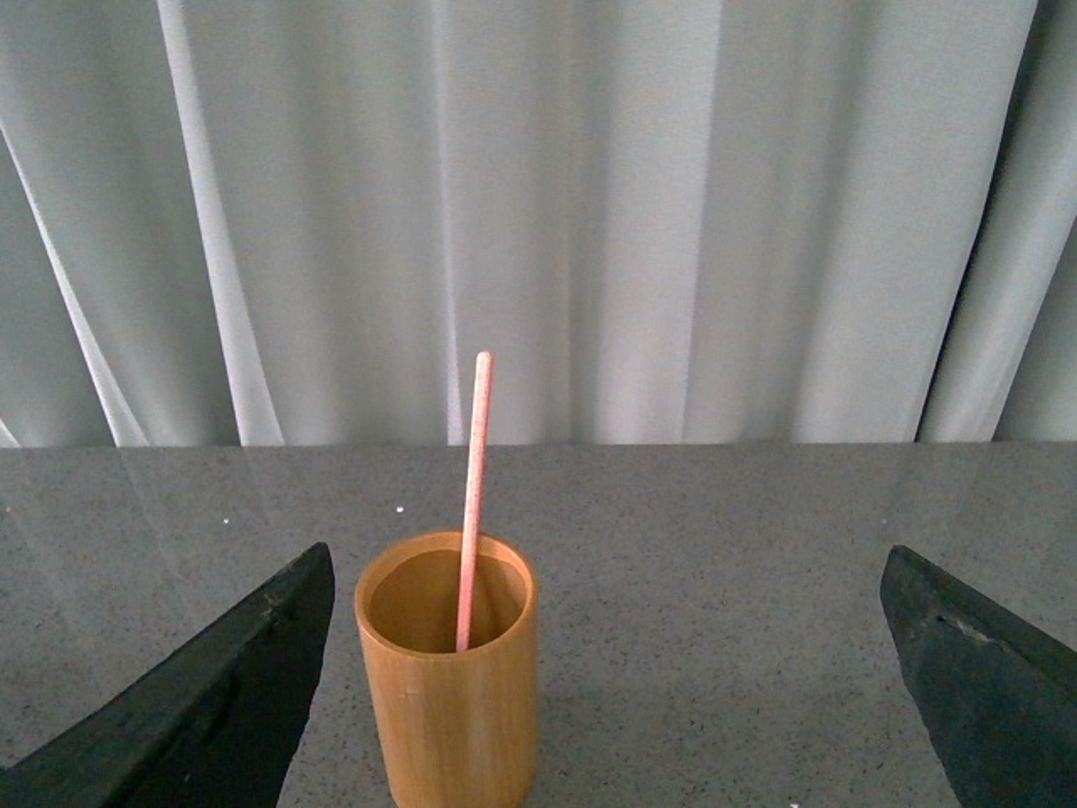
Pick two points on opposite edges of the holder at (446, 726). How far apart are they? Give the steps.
Real span ≈ 7.7 cm
Edges: (366, 669), (535, 669)
Span in the image = 535 - 366 = 169 px
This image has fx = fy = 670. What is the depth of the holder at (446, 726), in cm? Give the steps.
Distance = focal length · real span / span in the image = 670 · 7.7 / 169 = 30.5 cm
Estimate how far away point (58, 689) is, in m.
0.414
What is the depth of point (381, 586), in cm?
31.5
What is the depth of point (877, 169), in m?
0.535
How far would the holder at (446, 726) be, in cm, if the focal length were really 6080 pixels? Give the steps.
Distance = focal length · real span / span in the image = 6080 · 7.7 / 169 = 277.0 cm
